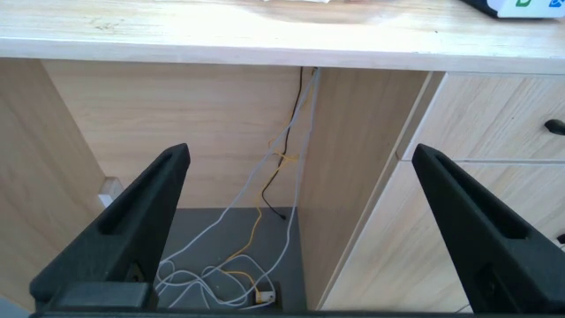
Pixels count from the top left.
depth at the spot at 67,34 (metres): 0.27
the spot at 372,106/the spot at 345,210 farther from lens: spot at 345,210
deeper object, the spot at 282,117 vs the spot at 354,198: spot at 282,117
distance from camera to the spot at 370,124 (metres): 0.49
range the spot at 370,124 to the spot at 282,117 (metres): 0.46
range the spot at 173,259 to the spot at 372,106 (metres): 0.97
